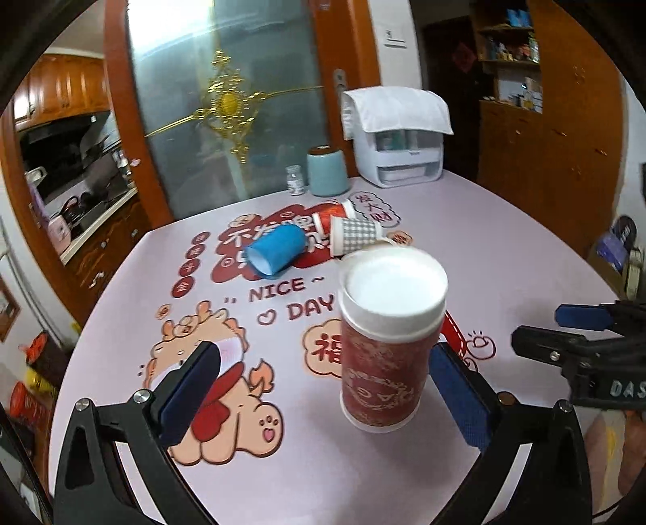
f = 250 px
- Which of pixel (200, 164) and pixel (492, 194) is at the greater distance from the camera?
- Pixel (200, 164)
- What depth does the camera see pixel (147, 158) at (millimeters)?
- 605 mm
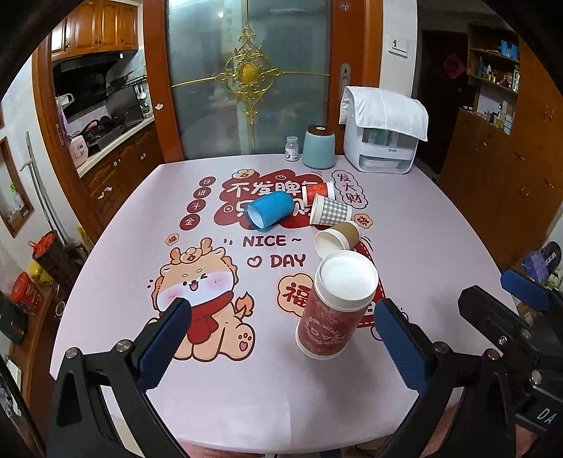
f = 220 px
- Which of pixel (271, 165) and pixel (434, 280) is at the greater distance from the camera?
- Pixel (271, 165)
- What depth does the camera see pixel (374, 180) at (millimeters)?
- 674 mm
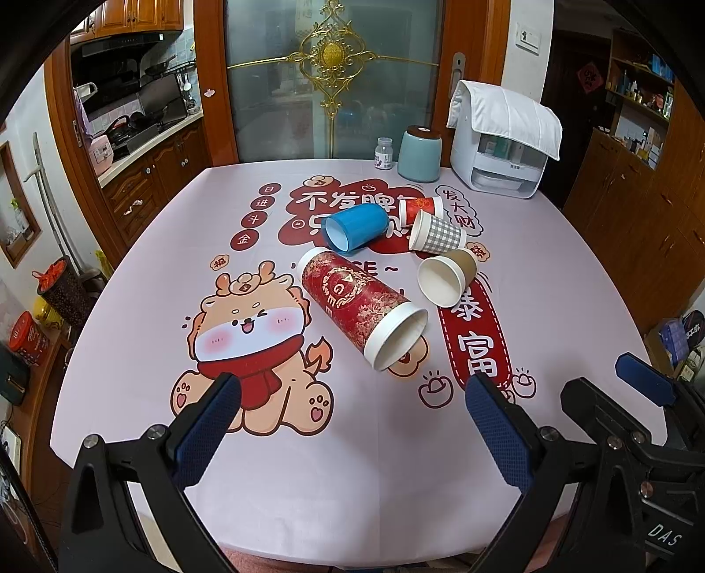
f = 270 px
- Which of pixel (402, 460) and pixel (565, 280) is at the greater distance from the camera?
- Pixel (565, 280)
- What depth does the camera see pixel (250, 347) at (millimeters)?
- 332 mm
